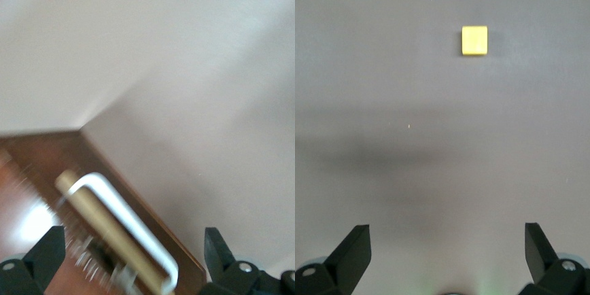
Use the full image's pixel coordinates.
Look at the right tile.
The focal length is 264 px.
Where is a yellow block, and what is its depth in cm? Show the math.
Pixel: (474, 40)
Edges: (461, 41), (487, 41)
Apparent span = 487 - 461 = 26 px
True span ≈ 5.2 cm
Depth = focal length × true span / apparent span = 264 × 5.2 / 26 = 52.8 cm
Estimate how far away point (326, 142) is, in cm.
60.9
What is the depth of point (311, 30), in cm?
55.6
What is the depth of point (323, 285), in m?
0.095
